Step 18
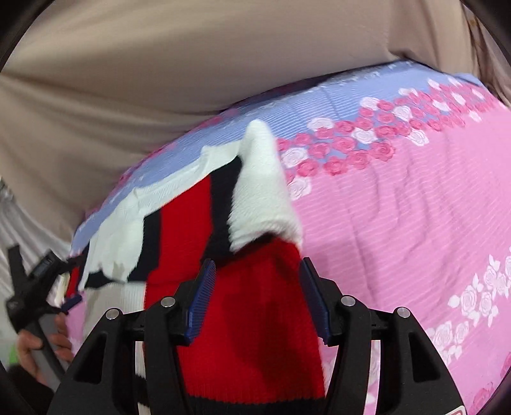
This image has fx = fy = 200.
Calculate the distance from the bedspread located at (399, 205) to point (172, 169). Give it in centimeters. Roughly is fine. about 50 cm
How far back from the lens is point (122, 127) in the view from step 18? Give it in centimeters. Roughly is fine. about 45 cm
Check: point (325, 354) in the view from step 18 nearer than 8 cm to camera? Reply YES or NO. NO
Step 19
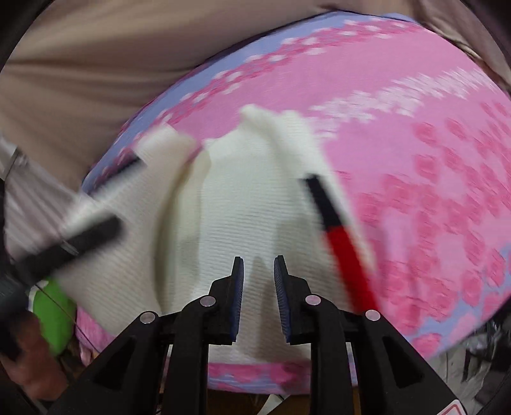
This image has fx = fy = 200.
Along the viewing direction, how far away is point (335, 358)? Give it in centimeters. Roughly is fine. about 5 cm
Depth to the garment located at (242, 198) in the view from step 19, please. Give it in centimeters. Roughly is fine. about 21 cm
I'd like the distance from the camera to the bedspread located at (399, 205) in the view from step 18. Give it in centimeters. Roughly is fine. about 20 cm
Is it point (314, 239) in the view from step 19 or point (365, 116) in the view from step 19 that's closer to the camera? point (314, 239) in the view from step 19
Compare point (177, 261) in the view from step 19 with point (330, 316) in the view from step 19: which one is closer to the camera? point (330, 316) in the view from step 19
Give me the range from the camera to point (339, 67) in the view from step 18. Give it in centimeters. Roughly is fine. about 36 cm
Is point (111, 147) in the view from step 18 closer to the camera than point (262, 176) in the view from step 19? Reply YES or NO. NO
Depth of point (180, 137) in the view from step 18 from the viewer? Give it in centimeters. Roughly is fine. about 56 cm
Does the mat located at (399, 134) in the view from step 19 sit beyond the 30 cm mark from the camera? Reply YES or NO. NO
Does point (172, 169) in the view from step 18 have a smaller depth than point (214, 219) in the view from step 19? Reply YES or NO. NO
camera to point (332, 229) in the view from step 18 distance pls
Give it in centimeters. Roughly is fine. about 22 cm
